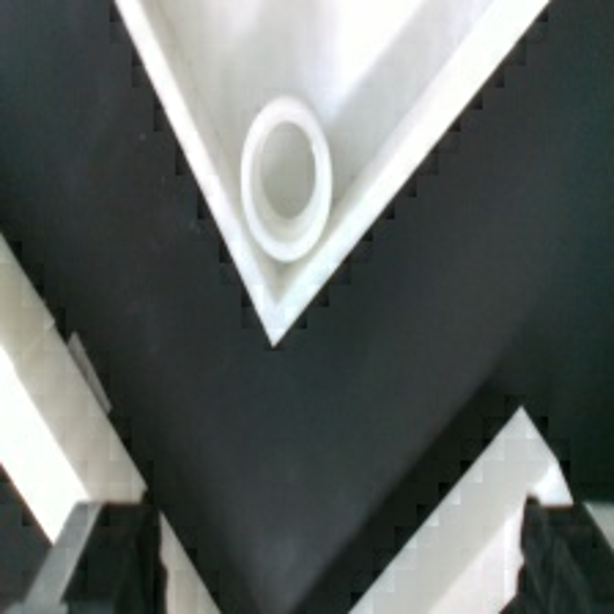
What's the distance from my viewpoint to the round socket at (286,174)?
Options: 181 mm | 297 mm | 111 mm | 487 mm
181 mm

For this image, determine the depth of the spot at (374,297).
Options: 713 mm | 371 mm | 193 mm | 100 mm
193 mm

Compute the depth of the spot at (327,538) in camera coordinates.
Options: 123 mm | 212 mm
212 mm

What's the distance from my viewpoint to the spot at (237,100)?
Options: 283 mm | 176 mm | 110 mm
176 mm

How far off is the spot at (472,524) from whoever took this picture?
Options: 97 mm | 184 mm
184 mm

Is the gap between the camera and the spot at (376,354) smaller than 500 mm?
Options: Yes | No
Yes

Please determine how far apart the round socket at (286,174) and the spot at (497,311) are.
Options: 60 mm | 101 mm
101 mm

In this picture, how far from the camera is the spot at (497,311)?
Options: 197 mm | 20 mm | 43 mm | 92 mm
197 mm

